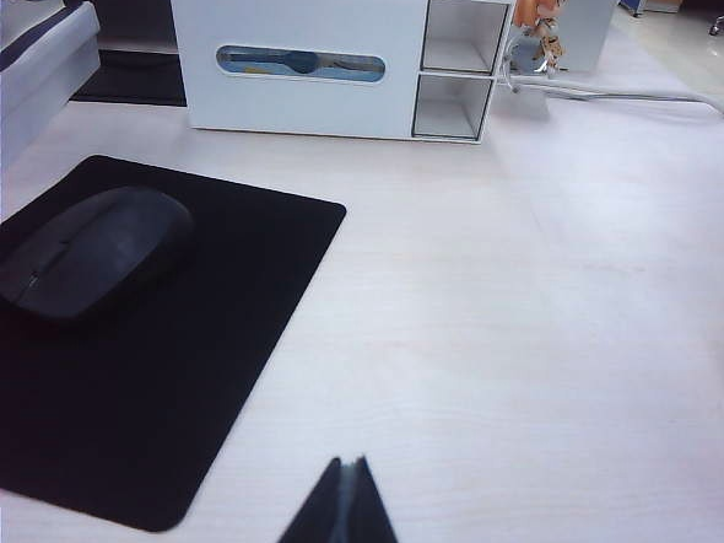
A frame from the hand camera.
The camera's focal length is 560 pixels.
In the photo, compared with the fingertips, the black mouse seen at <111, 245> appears higher.
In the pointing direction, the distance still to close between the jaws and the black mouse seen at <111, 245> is 0.168 m.
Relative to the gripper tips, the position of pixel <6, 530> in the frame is lower.
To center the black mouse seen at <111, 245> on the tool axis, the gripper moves 0.135 m to the left and 0.058 m down.
